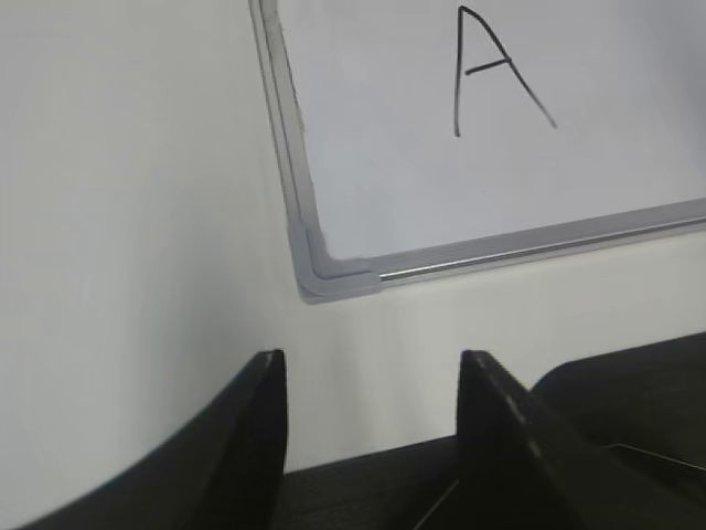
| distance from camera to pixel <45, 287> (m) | 0.320 |
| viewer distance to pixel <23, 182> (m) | 0.342 |
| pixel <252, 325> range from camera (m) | 0.312 |
